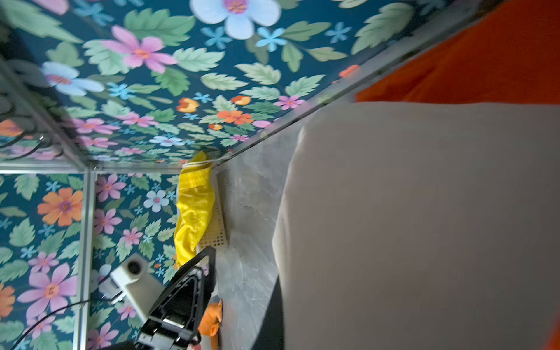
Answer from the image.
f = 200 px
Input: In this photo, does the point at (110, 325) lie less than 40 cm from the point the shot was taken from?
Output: no
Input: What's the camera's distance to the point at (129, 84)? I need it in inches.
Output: ~12.4 in
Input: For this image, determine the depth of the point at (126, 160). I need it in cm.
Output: ~73.8 cm
